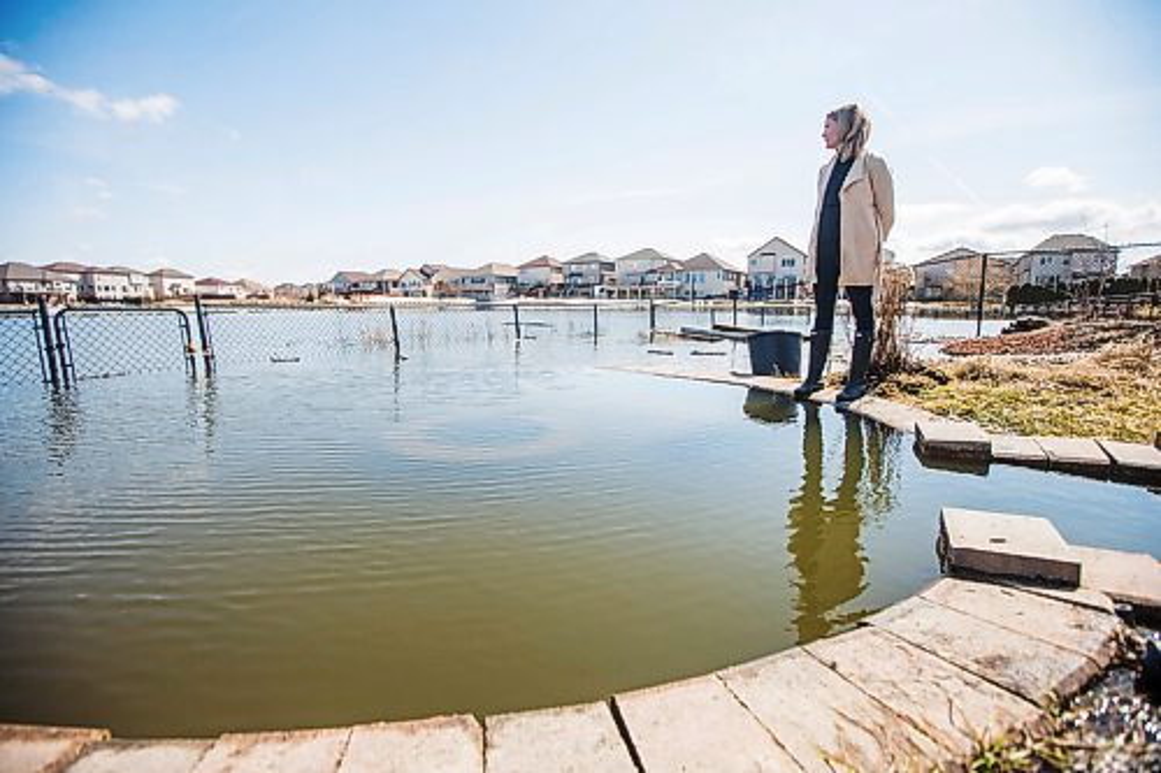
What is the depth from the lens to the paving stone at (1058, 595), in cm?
174.9
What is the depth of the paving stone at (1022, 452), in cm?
348.2
